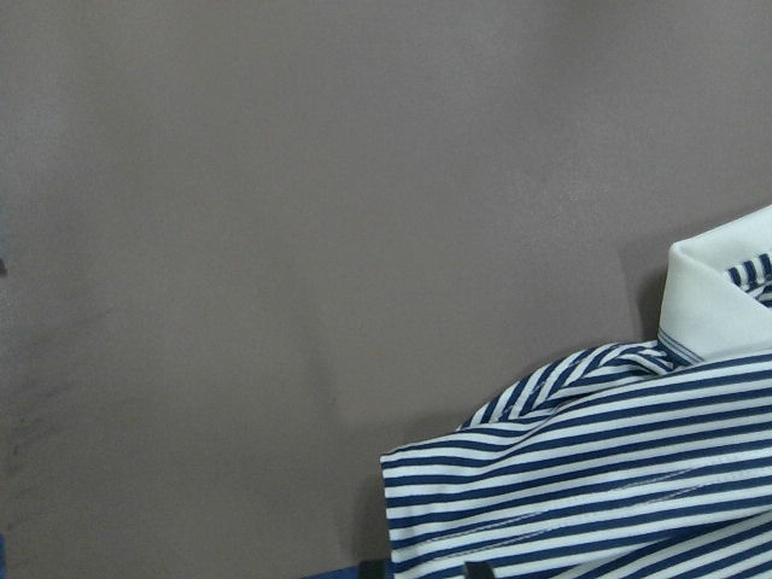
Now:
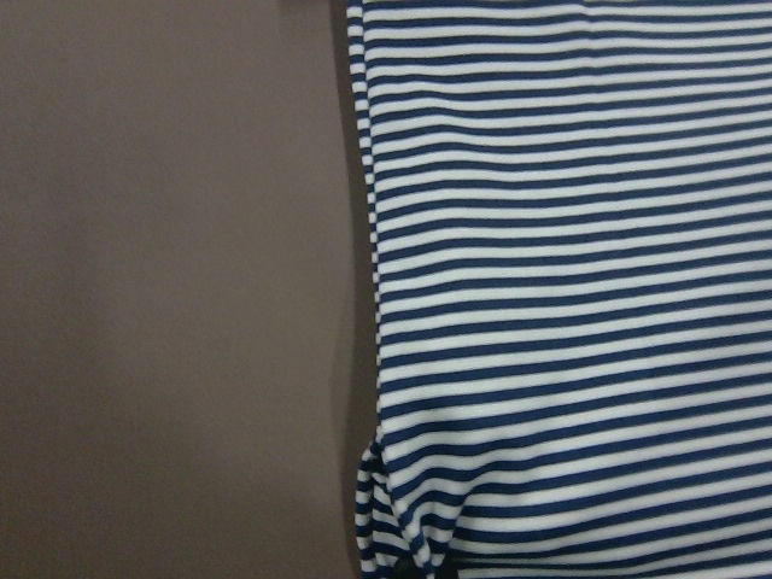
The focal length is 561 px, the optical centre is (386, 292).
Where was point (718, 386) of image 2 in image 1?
out of view
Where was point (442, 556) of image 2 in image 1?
out of view
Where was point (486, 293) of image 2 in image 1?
out of view
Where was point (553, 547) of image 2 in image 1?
out of view
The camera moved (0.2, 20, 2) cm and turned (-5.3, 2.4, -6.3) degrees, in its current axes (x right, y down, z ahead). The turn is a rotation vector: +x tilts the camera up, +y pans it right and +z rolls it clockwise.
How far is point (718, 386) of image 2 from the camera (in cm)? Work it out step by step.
In image 1: out of view, so can't triangulate
Depth ≈ 19.2 cm
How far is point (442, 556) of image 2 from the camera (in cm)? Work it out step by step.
In image 1: out of view, so can't triangulate
Depth ≈ 16.8 cm
